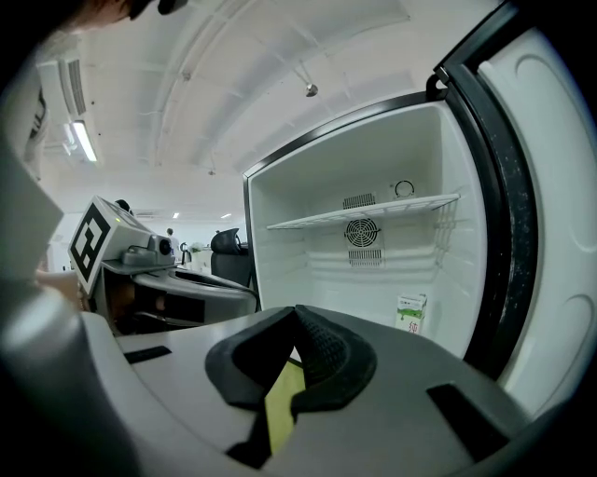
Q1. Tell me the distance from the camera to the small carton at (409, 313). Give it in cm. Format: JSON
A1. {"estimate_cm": 19.7}

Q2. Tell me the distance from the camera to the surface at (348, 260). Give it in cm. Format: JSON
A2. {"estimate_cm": 38.3}

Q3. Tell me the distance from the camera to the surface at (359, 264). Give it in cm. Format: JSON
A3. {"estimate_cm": 36.5}

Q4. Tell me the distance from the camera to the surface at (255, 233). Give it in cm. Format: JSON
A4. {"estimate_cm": 30.5}

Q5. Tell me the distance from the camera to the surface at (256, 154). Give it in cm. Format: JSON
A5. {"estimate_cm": 322.4}

